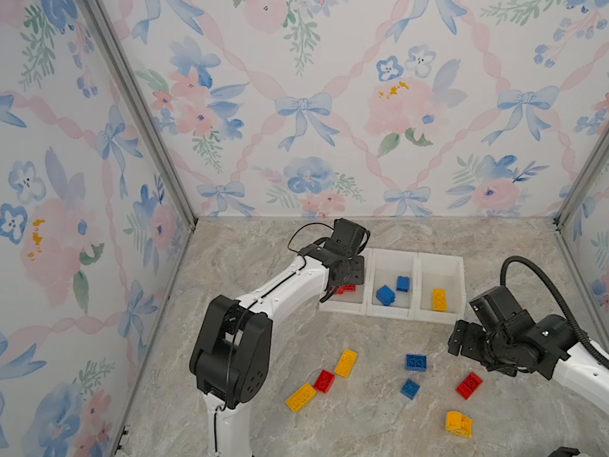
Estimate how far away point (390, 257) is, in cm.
104.7
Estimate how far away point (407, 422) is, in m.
0.847
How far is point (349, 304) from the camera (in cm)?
98.0
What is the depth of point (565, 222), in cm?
124.1
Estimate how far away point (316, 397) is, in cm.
87.9
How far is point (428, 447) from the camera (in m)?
0.814
